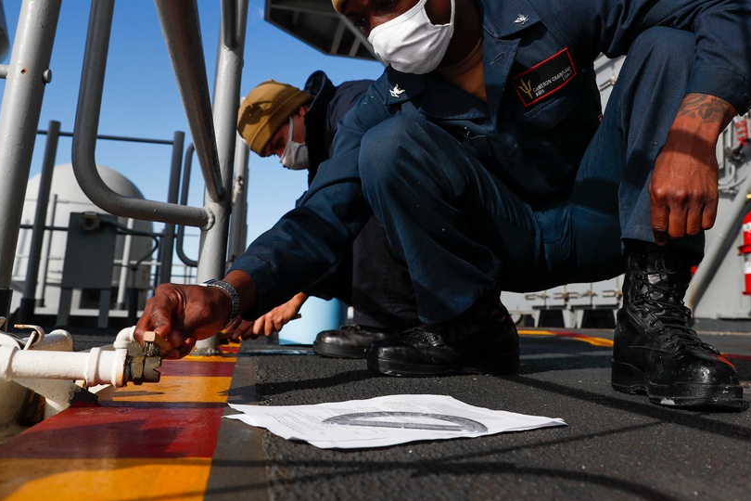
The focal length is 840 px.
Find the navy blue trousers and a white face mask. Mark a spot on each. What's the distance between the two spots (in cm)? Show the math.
Navy blue trousers: pixel (506, 228), depth: about 129.8 cm
White face mask: pixel (413, 37), depth: about 132.5 cm
Difference across the image: about 33.3 cm
Depth difference = 132.5 - 129.8 = 2.7 cm
Straight-line distance = sqrt(difference across the image^2 + depth difference^2) = sqrt(33.3^2 + 2.7^2) = 33.4 cm
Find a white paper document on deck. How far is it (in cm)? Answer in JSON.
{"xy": [388, 420], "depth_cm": 84.5}
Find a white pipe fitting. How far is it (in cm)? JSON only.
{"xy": [44, 363], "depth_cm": 84.7}
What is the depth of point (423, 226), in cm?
123.7
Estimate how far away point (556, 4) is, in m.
1.287
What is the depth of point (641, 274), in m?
1.067
